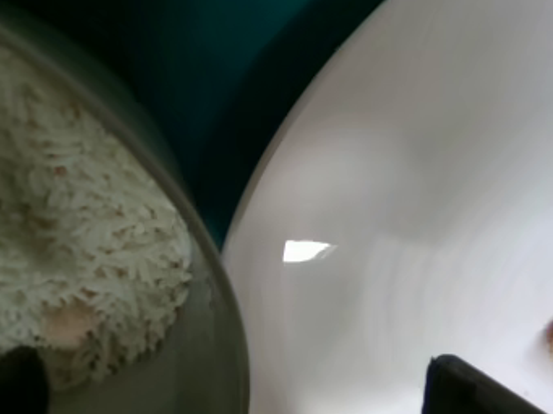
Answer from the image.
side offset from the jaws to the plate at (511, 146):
right 5.6 cm
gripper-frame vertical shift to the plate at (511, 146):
up 3.3 cm
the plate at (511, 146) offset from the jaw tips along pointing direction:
2.8 cm
